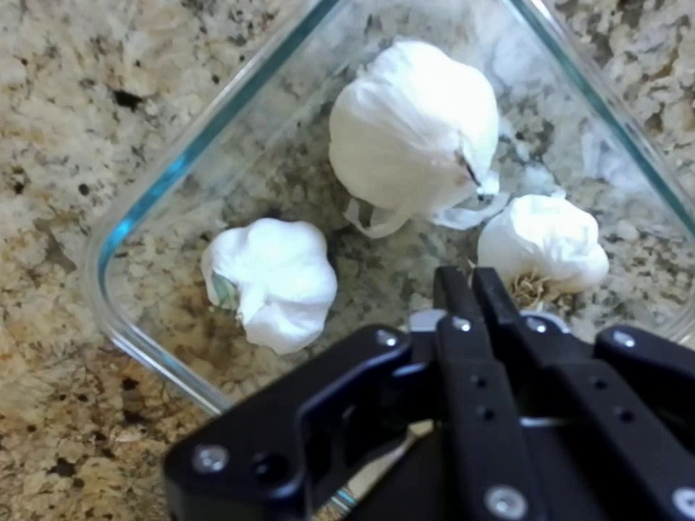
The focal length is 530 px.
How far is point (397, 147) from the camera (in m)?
0.174
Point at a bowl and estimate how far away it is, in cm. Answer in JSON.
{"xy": [241, 172], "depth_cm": 21.7}
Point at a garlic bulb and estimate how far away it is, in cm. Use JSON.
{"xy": [536, 241], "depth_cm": 18.9}
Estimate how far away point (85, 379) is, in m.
0.243
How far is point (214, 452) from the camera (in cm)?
8.5
